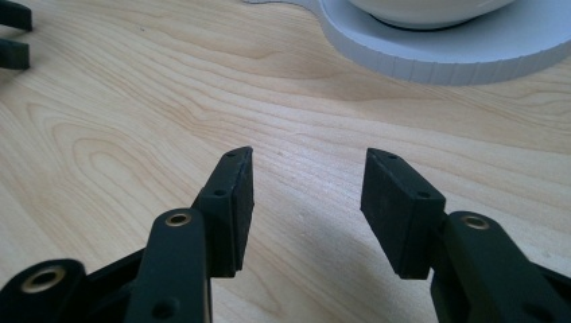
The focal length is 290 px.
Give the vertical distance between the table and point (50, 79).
0 mm.

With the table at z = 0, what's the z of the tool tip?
30 mm.

